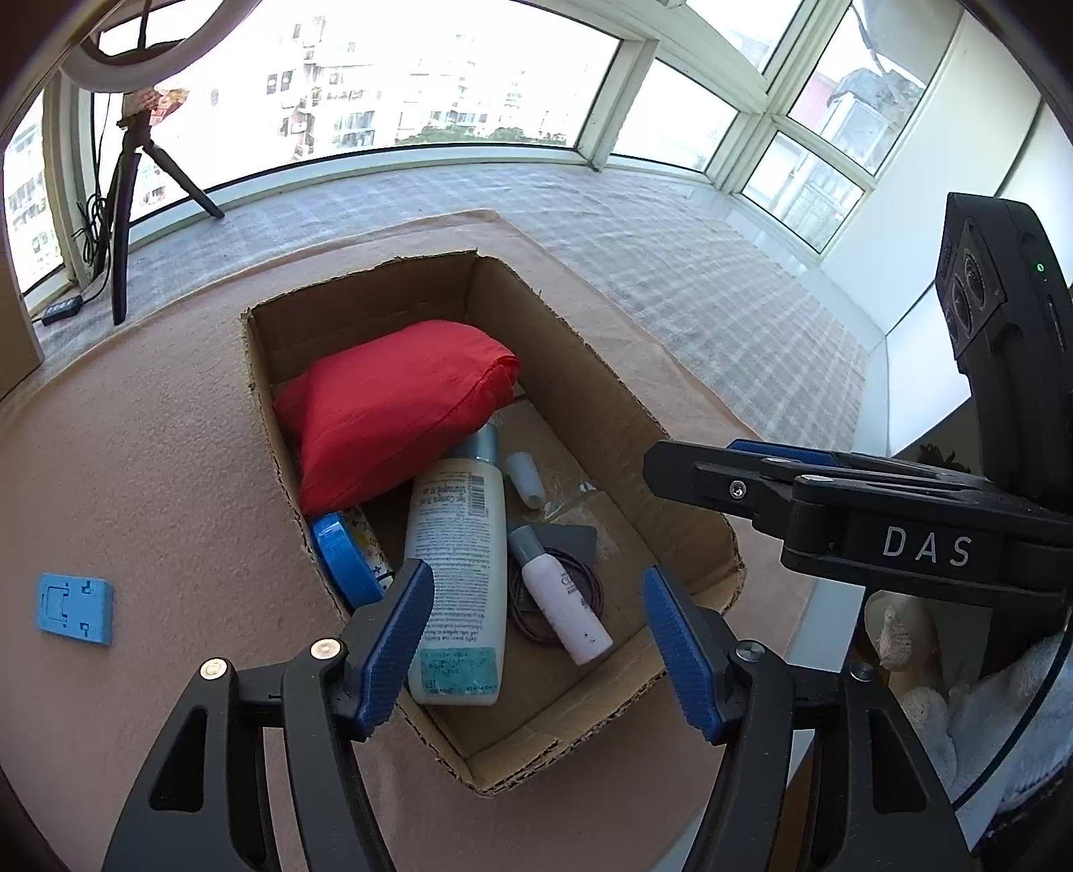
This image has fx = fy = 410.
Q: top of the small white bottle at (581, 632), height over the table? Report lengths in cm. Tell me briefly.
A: It reaches 3.2 centimeters.
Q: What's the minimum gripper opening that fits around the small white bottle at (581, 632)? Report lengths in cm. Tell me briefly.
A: Around 2.0 centimeters, I'd say.
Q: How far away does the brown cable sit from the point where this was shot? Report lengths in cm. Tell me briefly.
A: That's 20.4 centimeters.
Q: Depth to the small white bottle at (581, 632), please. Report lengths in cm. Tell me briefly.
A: Around 17.1 centimeters.
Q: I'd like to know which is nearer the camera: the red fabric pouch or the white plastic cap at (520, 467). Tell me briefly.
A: That's the red fabric pouch.
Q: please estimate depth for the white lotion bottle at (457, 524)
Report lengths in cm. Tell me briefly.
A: The camera is 17.7 centimeters from the white lotion bottle at (457, 524).
